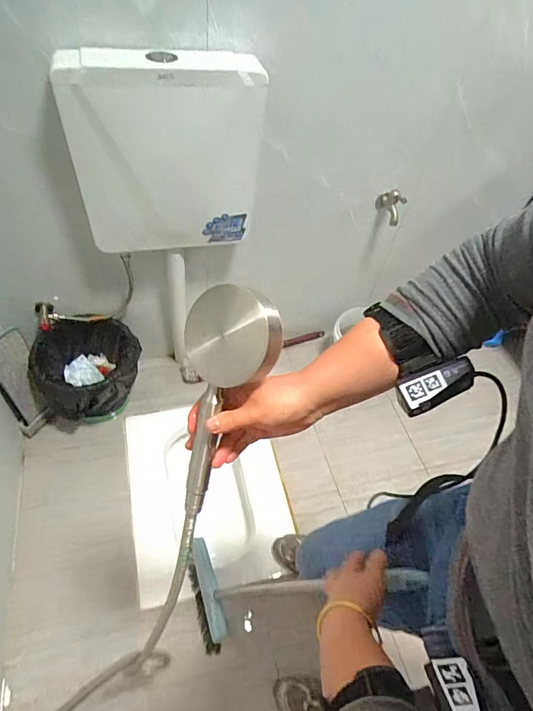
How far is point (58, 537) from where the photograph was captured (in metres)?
1.026

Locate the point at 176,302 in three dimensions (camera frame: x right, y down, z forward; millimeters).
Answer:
(-271, -157, 1256)

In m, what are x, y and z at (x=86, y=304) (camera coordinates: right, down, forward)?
(-0.502, -0.143, 1.168)

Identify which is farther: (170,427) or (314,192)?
(170,427)

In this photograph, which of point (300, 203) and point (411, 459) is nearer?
point (300, 203)

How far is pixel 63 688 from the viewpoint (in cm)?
84.2

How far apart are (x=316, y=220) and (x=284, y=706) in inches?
44.80

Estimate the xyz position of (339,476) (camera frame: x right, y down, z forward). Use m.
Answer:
(0.210, 0.350, 1.210)

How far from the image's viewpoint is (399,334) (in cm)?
39.1

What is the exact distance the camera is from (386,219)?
122.5 cm

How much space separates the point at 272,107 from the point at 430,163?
1.702ft

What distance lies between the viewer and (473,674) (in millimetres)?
291

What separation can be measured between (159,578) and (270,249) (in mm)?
901

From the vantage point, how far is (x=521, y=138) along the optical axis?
119.6 centimetres

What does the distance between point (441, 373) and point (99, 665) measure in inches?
38.30

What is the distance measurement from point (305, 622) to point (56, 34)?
1377 mm

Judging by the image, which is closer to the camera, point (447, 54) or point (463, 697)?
point (463, 697)

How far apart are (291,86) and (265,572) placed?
1096 millimetres

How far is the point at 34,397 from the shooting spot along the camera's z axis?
1121mm

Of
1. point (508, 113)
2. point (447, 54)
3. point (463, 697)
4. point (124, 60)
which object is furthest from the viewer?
point (508, 113)

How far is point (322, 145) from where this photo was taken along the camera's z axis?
0.935 m

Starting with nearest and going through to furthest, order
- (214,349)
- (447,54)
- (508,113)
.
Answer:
(214,349) → (447,54) → (508,113)

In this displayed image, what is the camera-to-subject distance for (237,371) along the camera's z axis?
1.313 feet
